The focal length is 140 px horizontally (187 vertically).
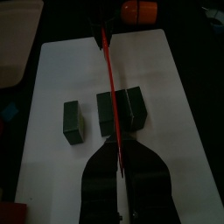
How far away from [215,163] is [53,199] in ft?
0.67

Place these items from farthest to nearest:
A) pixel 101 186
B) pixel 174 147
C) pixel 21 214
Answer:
1. pixel 174 147
2. pixel 21 214
3. pixel 101 186

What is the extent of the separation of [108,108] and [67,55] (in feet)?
0.45

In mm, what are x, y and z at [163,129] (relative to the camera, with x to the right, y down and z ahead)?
(71, 16, 188)

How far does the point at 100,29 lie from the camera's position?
174 mm

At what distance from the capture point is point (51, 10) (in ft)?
1.00

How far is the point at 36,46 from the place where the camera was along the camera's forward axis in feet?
0.86

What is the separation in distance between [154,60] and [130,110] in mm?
113

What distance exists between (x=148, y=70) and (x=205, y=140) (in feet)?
0.38

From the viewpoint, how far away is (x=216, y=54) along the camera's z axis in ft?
0.78

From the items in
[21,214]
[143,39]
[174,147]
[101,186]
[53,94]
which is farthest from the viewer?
[143,39]

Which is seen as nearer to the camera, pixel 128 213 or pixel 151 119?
pixel 128 213

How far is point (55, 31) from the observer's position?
0.28m

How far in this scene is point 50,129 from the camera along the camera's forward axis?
0.638 ft

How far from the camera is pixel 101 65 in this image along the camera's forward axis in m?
0.23

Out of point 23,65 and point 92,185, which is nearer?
point 92,185

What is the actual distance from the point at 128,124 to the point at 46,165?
4.50 inches

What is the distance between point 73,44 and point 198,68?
0.23m

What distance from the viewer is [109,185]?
7.1 cm

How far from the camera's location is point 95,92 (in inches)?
8.50

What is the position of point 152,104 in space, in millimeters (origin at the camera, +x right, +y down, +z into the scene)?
(61, -11, 203)

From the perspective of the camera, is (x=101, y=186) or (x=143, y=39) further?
(x=143, y=39)

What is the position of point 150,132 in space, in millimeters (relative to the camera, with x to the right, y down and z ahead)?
(52, 19, 187)
